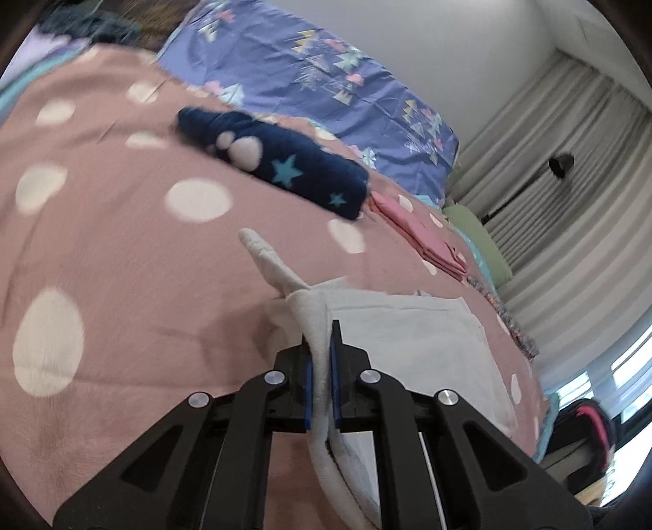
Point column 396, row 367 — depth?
approx. 0.233 metres
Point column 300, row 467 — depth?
approx. 0.123 metres
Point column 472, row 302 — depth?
approx. 0.485 metres
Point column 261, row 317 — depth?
approx. 0.187 metres
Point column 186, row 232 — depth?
approx. 0.193 metres
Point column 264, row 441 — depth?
approx. 0.055 metres
